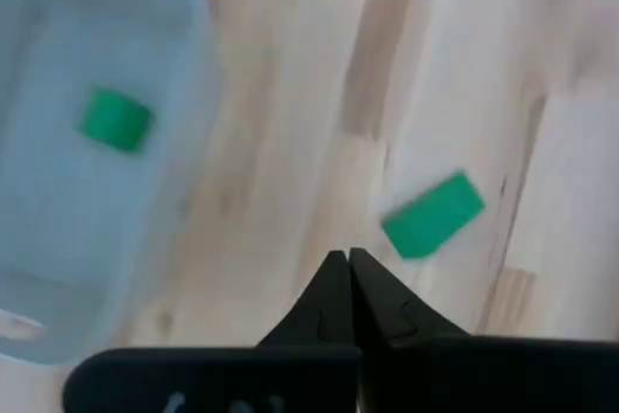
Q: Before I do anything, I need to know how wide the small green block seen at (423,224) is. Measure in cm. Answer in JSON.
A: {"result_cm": 3.1}
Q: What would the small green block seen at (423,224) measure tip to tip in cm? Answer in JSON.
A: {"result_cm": 6.1}
